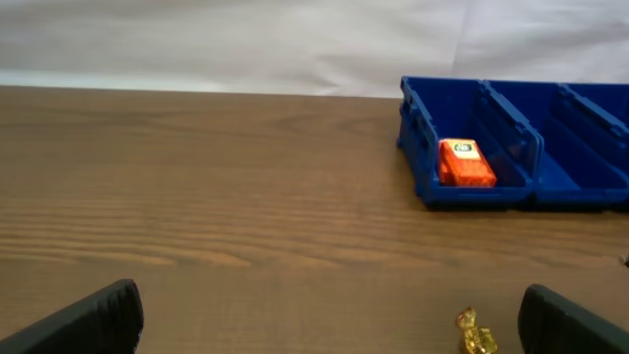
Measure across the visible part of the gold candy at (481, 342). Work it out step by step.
Physical span ≈ 2.2 cm
Edge pixels: (463, 352), (492, 337)
Apparent span = √((492 - 463)² + (352 - 337)²) = 33 px
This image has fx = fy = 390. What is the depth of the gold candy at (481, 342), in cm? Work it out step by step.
Distance = focal length · physical span / apparent span = 390 · 2.2 / 33 = 26.0 cm
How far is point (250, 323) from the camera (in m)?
0.273
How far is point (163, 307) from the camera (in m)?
0.281
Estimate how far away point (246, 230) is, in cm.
35.2
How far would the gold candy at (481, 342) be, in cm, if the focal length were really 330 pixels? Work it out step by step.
Distance = focal length · physical span / apparent span = 330 · 2.2 / 33 = 22.0 cm
